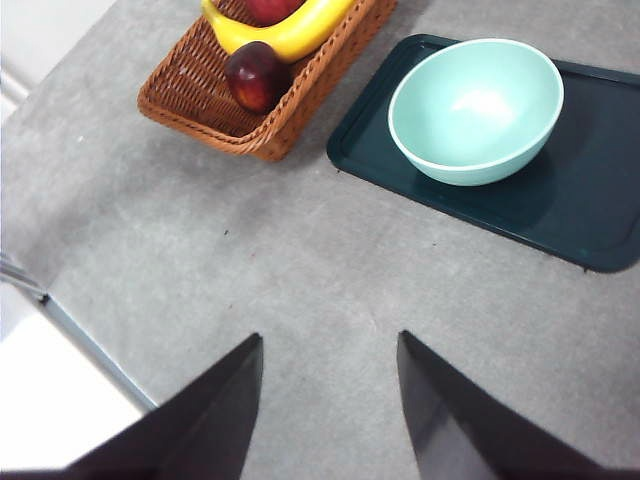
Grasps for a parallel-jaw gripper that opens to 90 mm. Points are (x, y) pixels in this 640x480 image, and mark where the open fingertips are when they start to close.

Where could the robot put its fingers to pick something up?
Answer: [[456, 223], [498, 148]]

